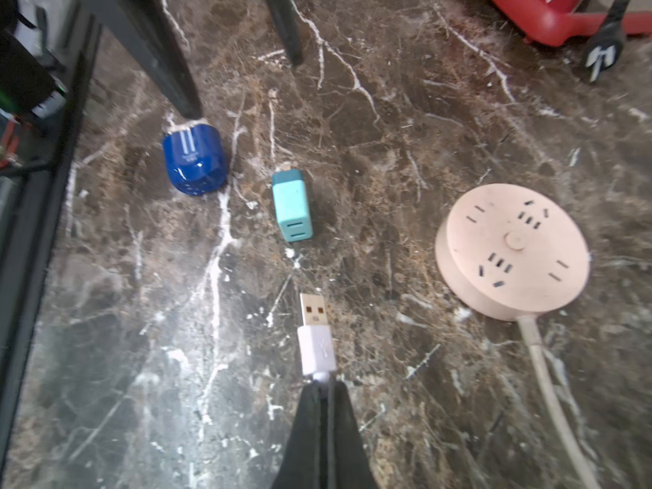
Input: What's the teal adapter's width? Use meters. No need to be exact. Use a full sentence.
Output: To grasp the teal adapter, the gripper must open about 0.03 metres.
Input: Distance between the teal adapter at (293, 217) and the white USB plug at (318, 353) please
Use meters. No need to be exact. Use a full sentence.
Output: As the crow flies, the teal adapter at (293, 217) to the white USB plug at (318, 353) is 0.13 metres.
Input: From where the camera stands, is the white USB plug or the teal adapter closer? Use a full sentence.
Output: Of the teal adapter and the white USB plug, the one nearer the lens is the white USB plug.
